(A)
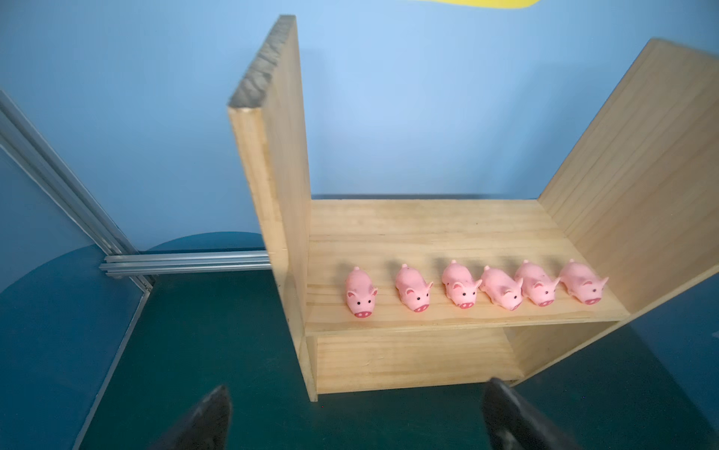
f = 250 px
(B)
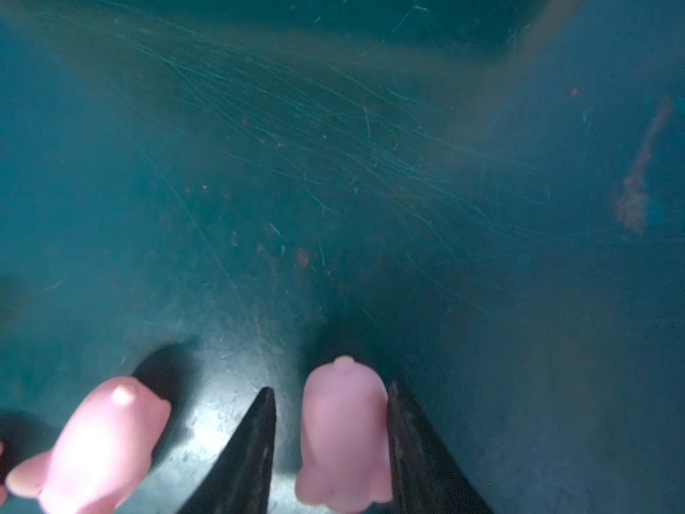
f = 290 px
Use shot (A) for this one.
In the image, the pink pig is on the right.
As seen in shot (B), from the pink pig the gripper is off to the right.
